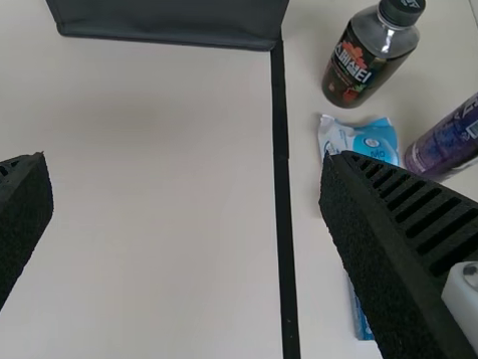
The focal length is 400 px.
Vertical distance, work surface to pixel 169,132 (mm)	0
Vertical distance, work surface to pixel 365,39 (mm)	117
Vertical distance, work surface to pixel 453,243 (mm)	361
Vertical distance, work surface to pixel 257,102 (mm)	0
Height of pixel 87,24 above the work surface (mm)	23
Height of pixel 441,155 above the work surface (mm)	57
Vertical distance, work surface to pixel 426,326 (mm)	368
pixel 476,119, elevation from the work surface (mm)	123
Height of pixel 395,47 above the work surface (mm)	121
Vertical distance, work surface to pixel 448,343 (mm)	371
